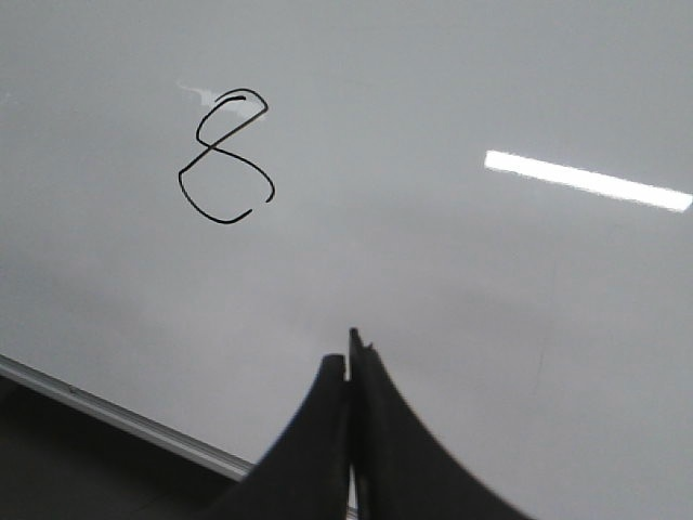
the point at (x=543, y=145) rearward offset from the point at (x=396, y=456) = 25.8 cm
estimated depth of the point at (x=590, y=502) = 33.7 cm
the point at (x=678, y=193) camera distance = 31.2 cm
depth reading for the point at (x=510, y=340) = 34.6 cm
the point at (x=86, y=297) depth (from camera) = 45.6 cm
